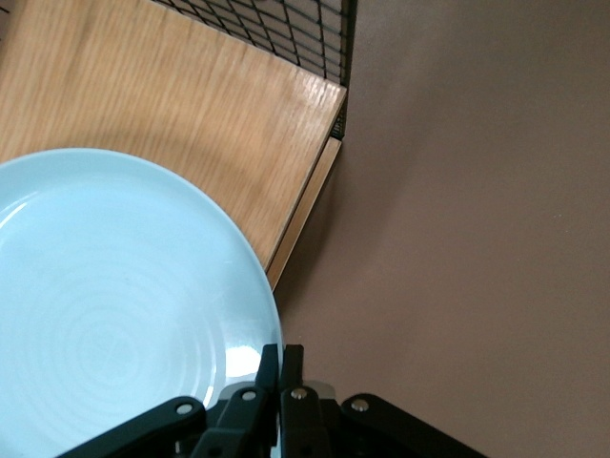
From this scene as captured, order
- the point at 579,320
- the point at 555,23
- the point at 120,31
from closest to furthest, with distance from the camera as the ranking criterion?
1. the point at 120,31
2. the point at 555,23
3. the point at 579,320

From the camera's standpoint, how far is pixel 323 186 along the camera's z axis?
12.37 inches

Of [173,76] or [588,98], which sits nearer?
[173,76]

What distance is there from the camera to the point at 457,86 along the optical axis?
0.986 feet

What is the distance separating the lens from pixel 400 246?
318 millimetres

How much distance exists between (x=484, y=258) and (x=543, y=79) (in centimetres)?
15.2

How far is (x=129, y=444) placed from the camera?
0.308 feet

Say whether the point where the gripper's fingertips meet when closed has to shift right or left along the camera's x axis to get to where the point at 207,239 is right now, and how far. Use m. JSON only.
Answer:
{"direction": "left", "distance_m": 0.032}

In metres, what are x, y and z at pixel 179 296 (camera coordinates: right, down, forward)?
(-0.057, 0.029, 0.165)

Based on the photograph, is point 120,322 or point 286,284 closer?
point 120,322

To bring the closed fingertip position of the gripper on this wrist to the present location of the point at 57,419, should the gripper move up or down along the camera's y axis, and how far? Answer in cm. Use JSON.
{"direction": "down", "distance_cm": 3.1}

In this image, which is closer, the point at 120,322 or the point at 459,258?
the point at 120,322

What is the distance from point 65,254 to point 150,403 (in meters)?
0.080

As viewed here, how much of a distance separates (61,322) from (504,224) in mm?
317

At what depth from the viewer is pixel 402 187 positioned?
0.313m

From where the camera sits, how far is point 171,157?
16.4 centimetres

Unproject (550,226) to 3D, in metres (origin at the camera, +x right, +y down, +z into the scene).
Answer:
(0.203, -0.003, 0.306)

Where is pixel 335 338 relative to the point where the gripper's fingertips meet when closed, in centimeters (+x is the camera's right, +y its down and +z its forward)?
(3.6, 3.7, 16.7)

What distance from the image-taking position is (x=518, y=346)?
0.318 m

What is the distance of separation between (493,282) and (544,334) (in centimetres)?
6.4

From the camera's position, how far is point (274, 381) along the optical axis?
5.09 inches

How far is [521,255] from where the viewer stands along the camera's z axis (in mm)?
310

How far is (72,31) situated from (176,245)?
10.6cm

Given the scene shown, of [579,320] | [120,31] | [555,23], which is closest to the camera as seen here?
[120,31]

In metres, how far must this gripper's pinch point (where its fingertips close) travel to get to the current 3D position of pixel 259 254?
0.050

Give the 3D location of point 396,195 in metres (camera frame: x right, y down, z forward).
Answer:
(0.076, -0.030, 0.314)

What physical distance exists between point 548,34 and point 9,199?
376mm
